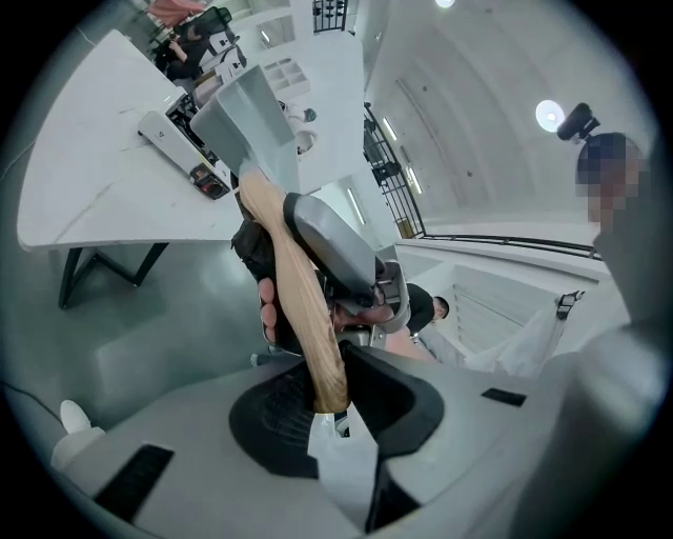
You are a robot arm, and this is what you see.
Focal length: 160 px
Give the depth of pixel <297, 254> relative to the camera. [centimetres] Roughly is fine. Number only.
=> 9
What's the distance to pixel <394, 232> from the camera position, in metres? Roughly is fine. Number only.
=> 4.31
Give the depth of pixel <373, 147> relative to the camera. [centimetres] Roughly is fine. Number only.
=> 389
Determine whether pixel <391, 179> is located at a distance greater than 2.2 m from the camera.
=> Yes
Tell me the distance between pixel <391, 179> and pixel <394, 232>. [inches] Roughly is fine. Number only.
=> 62
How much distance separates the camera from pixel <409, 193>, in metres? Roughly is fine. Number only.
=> 4.17
